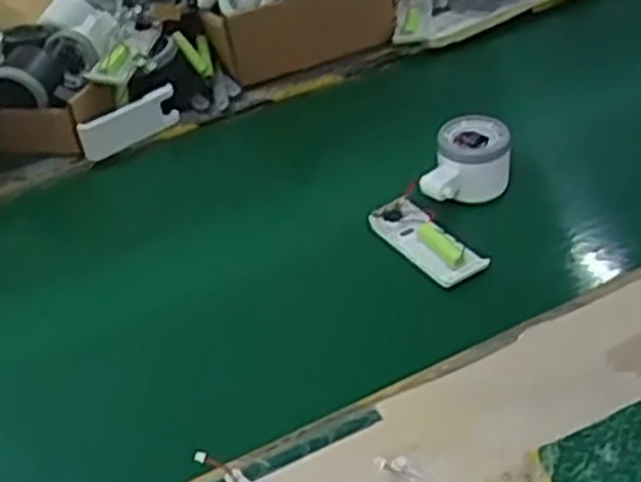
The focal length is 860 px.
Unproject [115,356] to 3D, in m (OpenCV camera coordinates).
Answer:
(-0.230, 0.130, 0.971)

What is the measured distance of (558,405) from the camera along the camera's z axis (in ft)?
1.735

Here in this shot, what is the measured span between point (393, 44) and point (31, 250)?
44.7 centimetres

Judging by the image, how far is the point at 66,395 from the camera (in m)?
0.962

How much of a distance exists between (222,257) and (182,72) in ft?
0.677

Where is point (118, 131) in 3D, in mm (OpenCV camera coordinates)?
(-203, -110, 864)

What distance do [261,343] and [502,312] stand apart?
285 millimetres

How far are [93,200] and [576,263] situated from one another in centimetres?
52.7

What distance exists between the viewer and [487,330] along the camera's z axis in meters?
1.017

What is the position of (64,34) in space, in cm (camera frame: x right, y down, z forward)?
(-27.2, -21.9, 91.7)

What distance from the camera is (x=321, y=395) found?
1.057m

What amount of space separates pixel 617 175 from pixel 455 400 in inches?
17.36

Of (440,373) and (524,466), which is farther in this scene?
(440,373)

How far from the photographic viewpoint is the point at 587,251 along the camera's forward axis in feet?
3.076

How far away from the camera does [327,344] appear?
1.025m

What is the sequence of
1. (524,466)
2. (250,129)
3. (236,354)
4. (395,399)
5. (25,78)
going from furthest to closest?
(236,354) → (250,129) → (25,78) → (395,399) → (524,466)

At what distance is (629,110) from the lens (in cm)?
121.8

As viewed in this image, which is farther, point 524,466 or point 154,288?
point 154,288

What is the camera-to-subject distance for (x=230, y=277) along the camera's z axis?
0.959 meters

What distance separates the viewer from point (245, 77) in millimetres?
1040

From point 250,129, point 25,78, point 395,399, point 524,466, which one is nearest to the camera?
point 524,466

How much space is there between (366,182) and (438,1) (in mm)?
244
